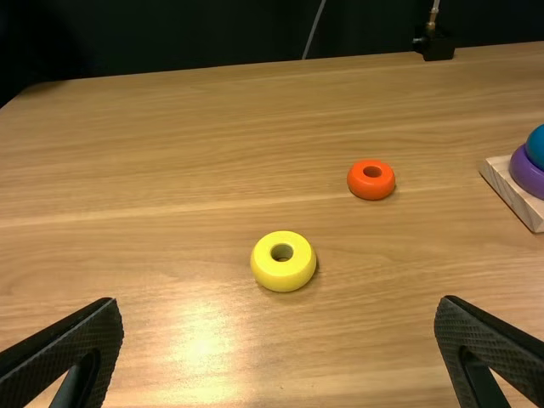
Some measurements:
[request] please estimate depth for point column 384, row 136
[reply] 380 mm
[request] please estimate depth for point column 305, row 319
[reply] 223 mm
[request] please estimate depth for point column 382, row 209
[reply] 295 mm
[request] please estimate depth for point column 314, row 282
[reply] 244 mm
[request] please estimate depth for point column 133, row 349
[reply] 214 mm
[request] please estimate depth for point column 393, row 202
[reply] 300 mm
